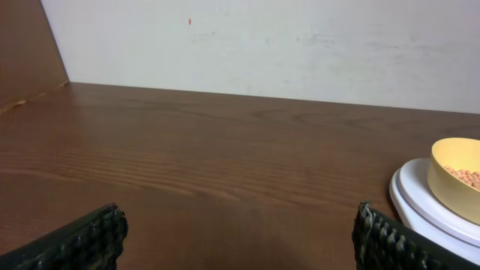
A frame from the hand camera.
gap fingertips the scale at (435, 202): 28.8 cm
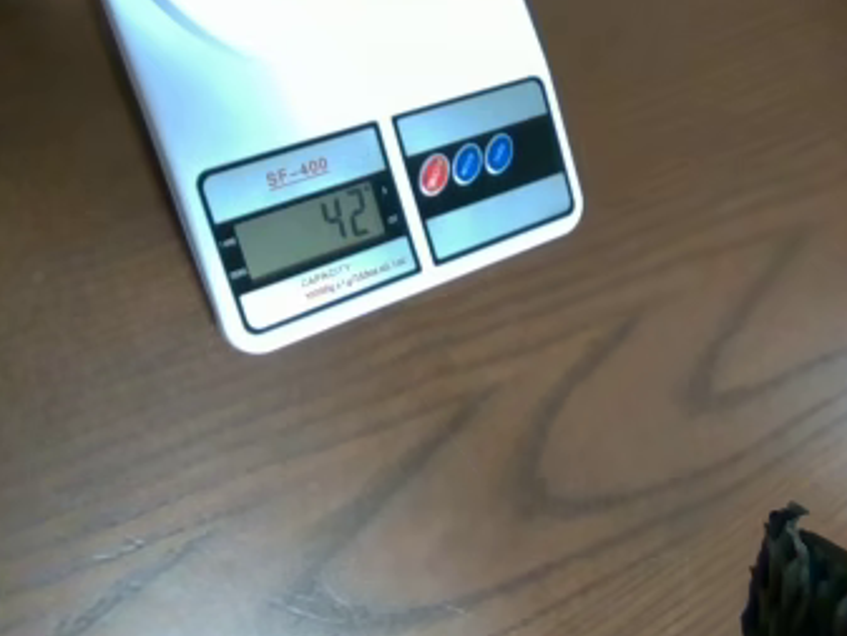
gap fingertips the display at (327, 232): 19.1 cm
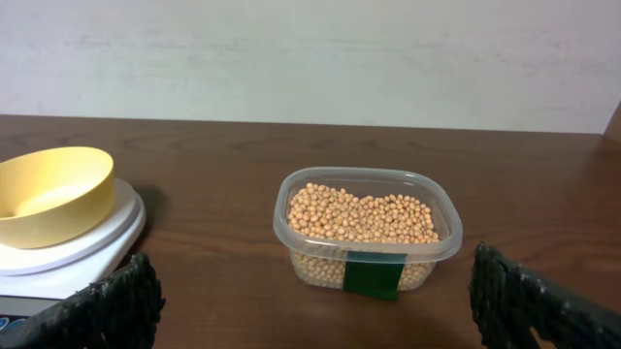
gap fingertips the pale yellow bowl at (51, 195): 35.7 cm
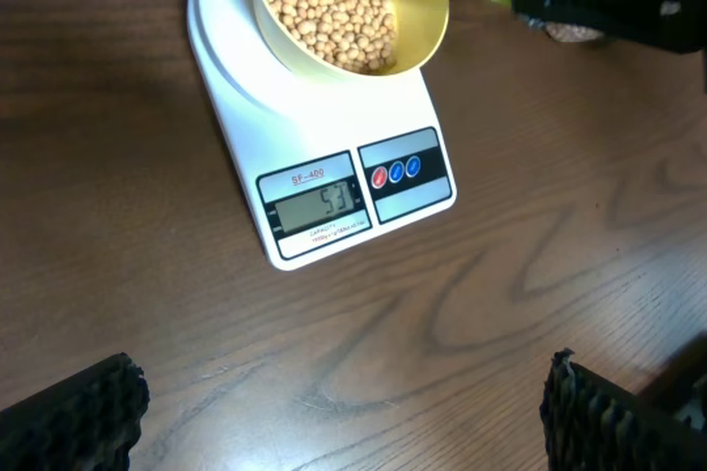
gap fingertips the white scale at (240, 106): 20.9 cm
